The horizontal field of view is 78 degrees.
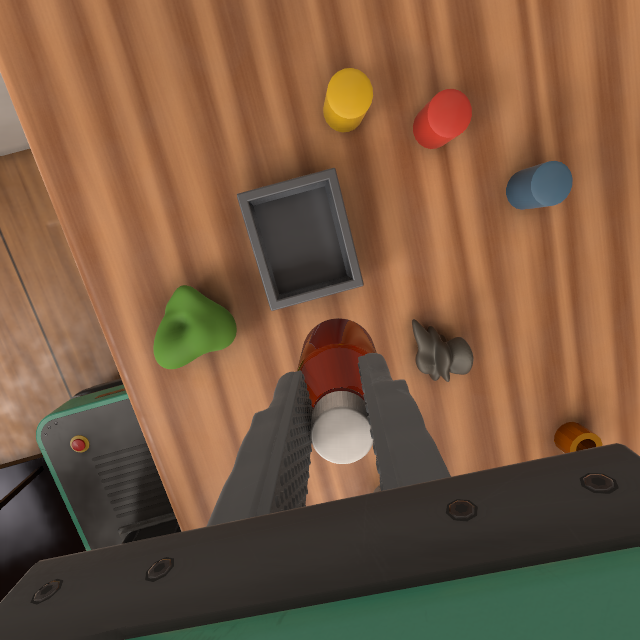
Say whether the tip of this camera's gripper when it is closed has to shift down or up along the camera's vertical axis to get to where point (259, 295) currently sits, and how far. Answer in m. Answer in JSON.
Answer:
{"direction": "up", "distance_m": 0.059}

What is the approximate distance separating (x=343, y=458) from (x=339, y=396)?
25 millimetres

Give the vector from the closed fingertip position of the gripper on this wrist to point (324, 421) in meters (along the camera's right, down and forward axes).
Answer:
(-0.006, 0.009, -0.026)

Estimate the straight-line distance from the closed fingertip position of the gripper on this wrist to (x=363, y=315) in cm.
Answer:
28.7

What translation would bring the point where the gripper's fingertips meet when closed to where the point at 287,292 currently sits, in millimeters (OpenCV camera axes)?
(-44, -62, 259)

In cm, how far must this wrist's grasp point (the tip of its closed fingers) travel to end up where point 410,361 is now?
31.4

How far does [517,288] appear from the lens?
0.470 meters

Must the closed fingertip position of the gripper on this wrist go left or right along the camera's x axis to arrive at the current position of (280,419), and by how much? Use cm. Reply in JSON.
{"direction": "left", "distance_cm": 2.1}

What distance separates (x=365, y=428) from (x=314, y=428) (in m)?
0.020

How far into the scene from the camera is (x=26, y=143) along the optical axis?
3.511 feet

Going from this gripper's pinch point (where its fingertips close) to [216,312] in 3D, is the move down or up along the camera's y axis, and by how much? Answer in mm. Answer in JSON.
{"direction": "up", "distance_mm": 39}

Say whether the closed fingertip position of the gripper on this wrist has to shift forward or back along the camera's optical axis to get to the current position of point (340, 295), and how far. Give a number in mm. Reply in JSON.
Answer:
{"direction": "forward", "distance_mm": 275}

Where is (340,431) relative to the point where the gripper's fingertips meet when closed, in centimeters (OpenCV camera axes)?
(0.1, 1.4, -2.5)

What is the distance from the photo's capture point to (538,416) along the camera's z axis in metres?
0.505

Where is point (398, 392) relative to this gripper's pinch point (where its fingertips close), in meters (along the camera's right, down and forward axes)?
(0.019, -0.007, -0.051)

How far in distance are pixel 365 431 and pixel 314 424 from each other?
0.067 feet

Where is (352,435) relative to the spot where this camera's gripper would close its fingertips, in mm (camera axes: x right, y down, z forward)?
(6, 15, -25)

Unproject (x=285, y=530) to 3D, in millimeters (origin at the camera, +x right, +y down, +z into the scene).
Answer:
(-6, 36, 67)

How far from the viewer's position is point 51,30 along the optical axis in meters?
0.388

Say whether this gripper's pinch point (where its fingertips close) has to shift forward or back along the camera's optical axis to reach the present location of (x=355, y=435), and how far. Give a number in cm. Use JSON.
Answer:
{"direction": "back", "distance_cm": 2.5}
